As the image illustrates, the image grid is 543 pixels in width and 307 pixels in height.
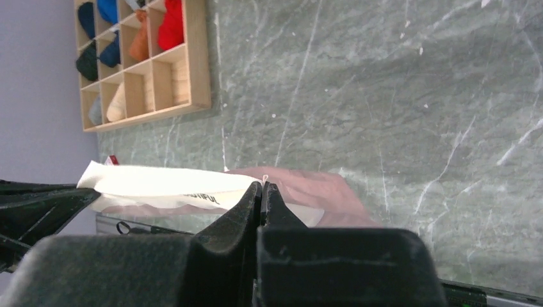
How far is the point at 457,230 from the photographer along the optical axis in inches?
12.70

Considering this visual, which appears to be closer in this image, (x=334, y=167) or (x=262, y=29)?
(x=334, y=167)

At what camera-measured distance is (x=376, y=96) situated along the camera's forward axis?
368mm

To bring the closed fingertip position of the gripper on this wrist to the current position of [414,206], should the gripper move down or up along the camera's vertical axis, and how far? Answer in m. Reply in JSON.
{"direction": "down", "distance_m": 0.050}

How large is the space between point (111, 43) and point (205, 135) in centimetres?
34.1

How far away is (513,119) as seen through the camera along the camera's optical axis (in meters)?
0.291

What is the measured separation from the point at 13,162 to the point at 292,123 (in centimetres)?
70.4

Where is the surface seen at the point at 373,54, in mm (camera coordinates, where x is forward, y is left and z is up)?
(368, -129, 131)

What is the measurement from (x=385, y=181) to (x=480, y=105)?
0.138 m

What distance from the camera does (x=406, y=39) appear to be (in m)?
0.345

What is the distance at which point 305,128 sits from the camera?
16.86 inches

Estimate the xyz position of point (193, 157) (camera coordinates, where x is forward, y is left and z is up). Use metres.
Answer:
(0.574, 0.173, -0.011)

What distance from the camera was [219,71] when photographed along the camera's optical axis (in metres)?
0.522

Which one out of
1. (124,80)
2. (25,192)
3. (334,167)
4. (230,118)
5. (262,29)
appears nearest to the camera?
(25,192)

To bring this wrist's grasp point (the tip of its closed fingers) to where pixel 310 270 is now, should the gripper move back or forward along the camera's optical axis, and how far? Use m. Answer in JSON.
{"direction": "back", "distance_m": 0.118}

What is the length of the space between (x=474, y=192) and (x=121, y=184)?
385 mm

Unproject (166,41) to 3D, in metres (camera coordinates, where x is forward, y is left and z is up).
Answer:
(0.535, 0.213, 0.215)

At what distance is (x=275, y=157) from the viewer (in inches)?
18.14

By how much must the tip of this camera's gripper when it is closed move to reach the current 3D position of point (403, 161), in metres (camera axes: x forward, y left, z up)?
(0.203, -0.167, 0.007)

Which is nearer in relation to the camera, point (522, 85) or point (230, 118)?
point (522, 85)

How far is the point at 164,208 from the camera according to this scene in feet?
0.905

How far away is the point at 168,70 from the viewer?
0.588 meters

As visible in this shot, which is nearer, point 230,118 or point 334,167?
point 334,167

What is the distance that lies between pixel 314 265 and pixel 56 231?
0.379 m

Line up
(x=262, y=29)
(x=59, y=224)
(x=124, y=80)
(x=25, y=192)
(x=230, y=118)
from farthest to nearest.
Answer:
1. (x=124, y=80)
2. (x=230, y=118)
3. (x=262, y=29)
4. (x=59, y=224)
5. (x=25, y=192)

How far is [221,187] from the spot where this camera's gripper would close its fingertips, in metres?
0.070

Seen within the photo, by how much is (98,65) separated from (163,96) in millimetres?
245
